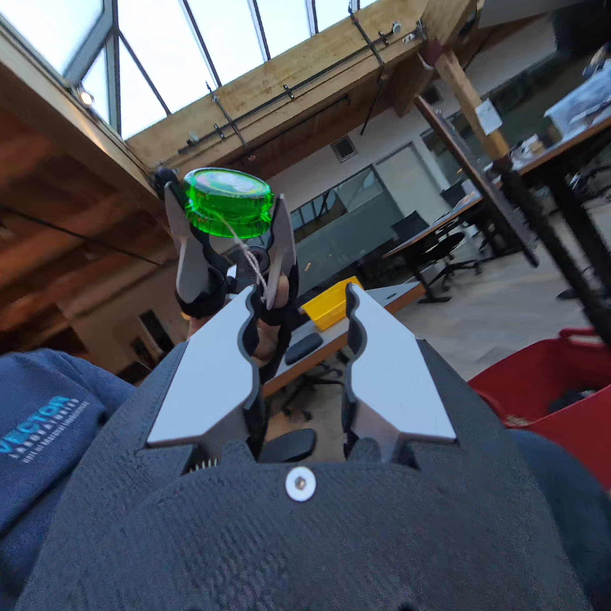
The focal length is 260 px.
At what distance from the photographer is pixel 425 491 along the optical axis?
0.161 ft

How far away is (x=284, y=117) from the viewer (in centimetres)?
370.8

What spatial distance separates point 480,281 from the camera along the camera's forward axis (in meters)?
2.759

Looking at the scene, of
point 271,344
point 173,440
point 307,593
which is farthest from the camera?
point 271,344

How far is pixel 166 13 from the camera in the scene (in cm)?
300.3

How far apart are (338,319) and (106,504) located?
862 mm

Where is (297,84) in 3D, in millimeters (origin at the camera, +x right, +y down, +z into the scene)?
(-116, -3168, 3669)

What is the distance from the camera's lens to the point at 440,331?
2193mm

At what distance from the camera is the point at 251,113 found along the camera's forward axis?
3662mm

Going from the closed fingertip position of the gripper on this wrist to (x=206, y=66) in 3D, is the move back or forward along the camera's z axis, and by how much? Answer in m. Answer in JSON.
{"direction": "forward", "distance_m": 3.392}

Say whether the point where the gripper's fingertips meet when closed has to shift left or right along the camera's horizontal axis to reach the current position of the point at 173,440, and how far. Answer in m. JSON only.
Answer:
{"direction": "left", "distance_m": 0.030}

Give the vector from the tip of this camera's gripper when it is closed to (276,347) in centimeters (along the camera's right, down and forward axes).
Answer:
(-2.5, 5.1, 7.9)

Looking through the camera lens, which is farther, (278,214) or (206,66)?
(206,66)

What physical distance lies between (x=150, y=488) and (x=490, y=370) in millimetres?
1236

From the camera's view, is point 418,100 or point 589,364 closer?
point 418,100

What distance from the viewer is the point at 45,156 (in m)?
2.298

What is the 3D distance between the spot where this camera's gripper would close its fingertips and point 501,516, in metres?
0.123

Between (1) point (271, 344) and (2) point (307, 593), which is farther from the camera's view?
(1) point (271, 344)

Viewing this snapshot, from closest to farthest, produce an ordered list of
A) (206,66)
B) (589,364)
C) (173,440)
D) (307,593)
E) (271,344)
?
(307,593) → (173,440) → (271,344) → (589,364) → (206,66)

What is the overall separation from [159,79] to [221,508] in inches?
192.37

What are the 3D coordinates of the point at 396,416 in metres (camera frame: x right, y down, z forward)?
(0.024, 0.029, 0.067)

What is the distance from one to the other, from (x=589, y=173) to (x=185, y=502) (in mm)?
5048

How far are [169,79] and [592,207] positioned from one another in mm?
5336

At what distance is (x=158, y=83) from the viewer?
11.172 ft

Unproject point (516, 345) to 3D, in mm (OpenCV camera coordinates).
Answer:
(1201, 229, 1456)

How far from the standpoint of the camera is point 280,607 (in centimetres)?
3.7

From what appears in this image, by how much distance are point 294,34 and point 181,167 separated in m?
2.688
